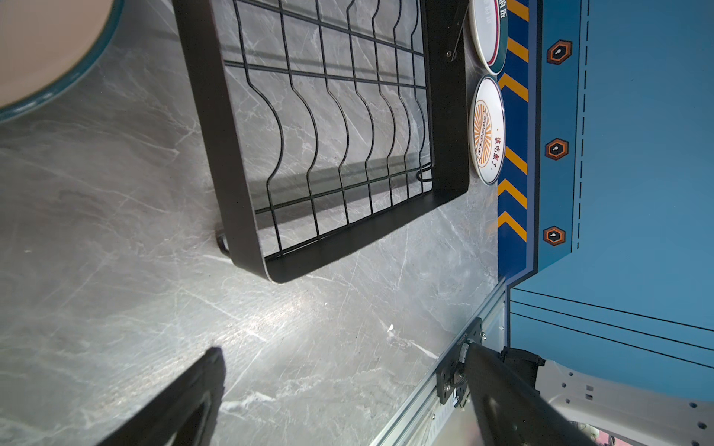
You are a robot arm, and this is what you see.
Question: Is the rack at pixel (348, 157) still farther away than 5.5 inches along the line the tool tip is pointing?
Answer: yes

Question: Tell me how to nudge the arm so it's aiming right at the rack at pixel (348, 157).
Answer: The gripper is lined up with the rack at pixel (348, 157) once it moves 0.0 inches to the left and 1.0 inches up.

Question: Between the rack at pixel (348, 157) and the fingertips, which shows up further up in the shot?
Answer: The rack at pixel (348, 157) is further up in the shot.

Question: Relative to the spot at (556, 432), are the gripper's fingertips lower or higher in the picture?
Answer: In the picture, the gripper's fingertips appear higher than the spot at (556, 432).

